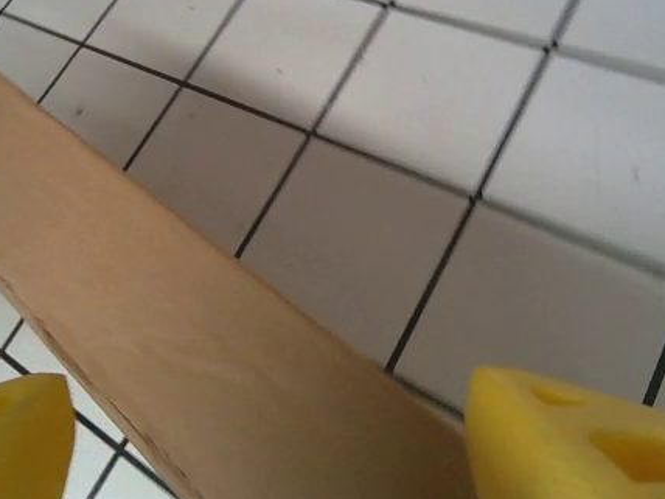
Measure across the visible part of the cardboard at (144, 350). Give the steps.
True size ≈ 4.9 cm
Endpoints: (102, 405), (221, 253)
Size in pixels = √((221 - 102)² + (405 - 253)²) = 193 px
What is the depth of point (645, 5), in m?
0.33
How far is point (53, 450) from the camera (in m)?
0.09
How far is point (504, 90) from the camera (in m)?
0.34
